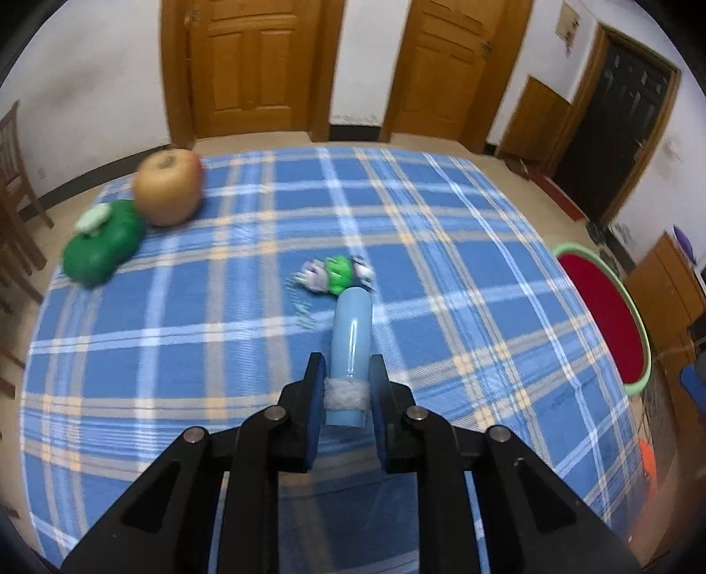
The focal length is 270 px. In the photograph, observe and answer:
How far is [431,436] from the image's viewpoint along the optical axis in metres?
0.065

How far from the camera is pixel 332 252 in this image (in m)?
0.202

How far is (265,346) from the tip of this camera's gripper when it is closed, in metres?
0.053

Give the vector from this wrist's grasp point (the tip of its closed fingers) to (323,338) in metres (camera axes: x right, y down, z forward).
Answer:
(-0.016, -0.007, 0.028)

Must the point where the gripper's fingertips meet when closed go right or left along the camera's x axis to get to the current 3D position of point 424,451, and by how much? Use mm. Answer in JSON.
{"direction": "right", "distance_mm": 20}

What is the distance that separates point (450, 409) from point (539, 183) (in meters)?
2.650

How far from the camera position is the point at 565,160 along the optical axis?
187.7 centimetres

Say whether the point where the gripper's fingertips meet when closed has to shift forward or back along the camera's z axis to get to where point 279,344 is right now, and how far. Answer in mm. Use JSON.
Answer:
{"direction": "forward", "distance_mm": 22}

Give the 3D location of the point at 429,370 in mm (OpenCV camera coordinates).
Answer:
(49, 48, 155)

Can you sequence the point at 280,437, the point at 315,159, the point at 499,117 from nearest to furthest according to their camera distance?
the point at 280,437, the point at 315,159, the point at 499,117

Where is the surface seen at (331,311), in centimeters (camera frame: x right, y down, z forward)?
(-1.2, 1.2, 17.1)

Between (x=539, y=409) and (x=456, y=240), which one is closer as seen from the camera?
(x=539, y=409)

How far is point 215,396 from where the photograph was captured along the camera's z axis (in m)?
0.127

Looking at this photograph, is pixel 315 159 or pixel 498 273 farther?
pixel 315 159

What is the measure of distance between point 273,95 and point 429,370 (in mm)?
1858

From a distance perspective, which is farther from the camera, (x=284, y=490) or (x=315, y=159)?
(x=315, y=159)

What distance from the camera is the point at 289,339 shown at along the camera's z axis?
0.156m

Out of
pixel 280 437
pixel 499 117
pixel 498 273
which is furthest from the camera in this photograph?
pixel 499 117

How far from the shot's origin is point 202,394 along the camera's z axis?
12.7 cm

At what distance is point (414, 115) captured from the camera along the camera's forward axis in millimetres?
1729

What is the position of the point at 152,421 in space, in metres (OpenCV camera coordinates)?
(-0.111, 0.073, 0.109)

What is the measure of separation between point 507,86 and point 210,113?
217.2 centimetres

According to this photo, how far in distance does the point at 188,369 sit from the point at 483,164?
89.21 inches

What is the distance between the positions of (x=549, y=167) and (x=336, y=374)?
3.098 metres

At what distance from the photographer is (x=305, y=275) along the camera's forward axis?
0.171m

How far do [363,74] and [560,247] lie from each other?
153.5 cm

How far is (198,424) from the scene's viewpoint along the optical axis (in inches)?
4.57
